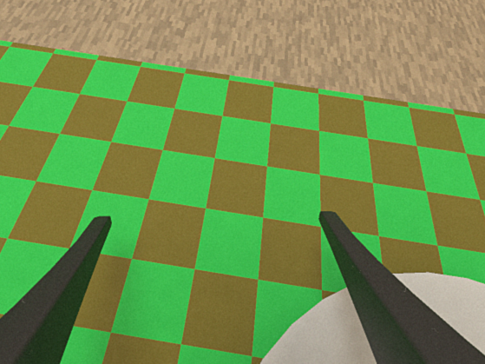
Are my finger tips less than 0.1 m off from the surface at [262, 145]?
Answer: yes
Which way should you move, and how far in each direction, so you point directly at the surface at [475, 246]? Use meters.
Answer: right: 0.113; down: 0.024
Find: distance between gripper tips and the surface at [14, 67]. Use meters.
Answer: 0.143
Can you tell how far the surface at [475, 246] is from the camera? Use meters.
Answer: 0.128
